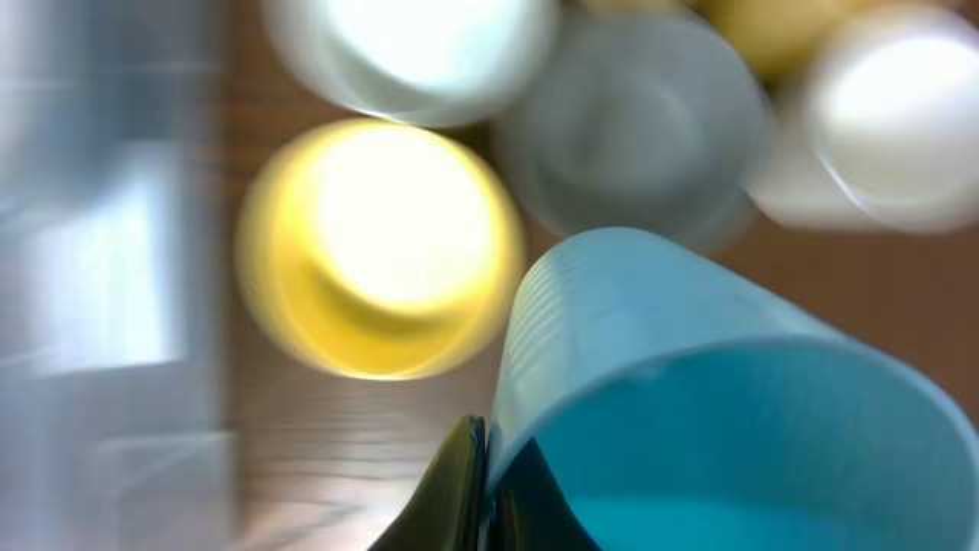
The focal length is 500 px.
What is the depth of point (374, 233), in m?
0.272
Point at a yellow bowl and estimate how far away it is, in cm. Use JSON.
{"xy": [383, 239], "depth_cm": 27.3}
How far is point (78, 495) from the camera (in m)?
0.274
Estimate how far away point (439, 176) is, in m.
0.271
